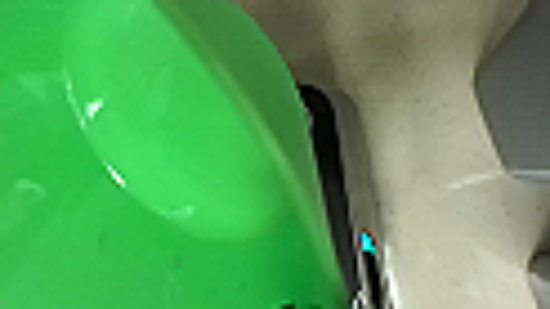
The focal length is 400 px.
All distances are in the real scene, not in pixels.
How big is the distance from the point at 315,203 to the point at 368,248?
1.278ft

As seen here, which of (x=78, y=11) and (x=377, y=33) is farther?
(x=377, y=33)

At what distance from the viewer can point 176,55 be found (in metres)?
0.178

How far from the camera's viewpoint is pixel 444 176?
728 mm

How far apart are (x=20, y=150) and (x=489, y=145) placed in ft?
2.341

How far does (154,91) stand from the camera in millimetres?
187

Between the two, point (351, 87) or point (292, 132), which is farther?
point (351, 87)

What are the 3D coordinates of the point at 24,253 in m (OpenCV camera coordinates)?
(-0.126, 0.050, 0.195)

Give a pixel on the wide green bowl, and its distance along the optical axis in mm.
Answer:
[96,163], 207 mm

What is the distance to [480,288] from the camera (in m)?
0.709

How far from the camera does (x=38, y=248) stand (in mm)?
196

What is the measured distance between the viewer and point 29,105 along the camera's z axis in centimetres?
19.6

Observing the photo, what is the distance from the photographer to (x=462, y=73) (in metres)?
0.730

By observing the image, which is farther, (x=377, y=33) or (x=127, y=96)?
(x=377, y=33)

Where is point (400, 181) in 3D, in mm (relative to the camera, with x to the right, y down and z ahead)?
(223, 48, 744)

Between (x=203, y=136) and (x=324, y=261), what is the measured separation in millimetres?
85

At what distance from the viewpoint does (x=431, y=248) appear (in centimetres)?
72.8

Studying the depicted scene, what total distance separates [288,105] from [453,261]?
679 millimetres
